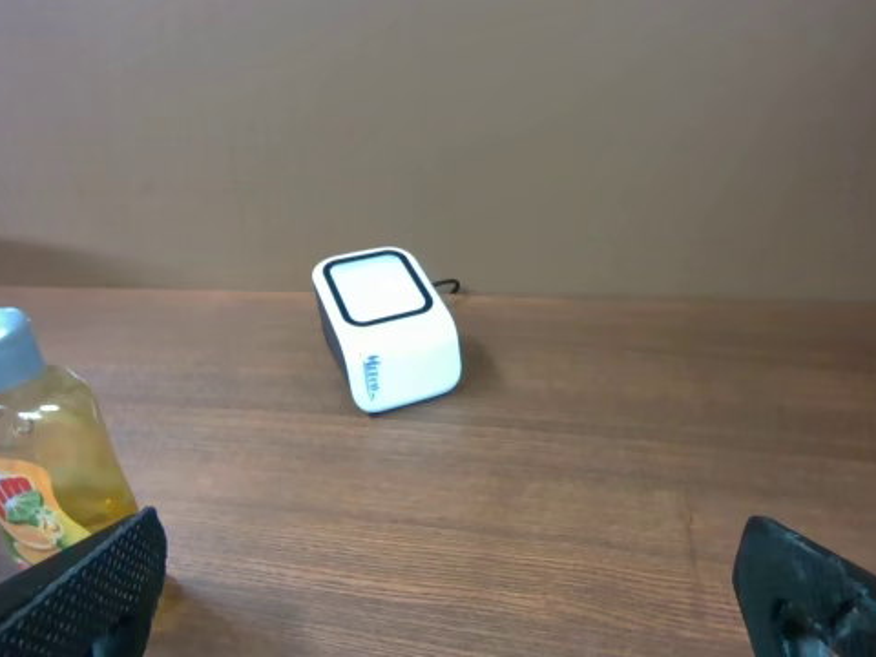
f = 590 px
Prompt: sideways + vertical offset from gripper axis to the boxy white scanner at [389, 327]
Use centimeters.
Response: Left by 4.7 centimeters and down by 11.2 centimeters.

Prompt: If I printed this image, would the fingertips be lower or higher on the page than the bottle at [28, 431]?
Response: Lower.

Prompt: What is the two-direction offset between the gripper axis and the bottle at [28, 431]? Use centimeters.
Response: Left by 17.5 centimeters and down by 6.9 centimeters.

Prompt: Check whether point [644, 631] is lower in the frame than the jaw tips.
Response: Yes.

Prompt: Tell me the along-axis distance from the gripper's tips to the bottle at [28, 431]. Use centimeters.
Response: 12.9 centimeters.

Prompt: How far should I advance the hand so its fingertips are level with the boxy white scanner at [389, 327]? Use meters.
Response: 0.329 meters.

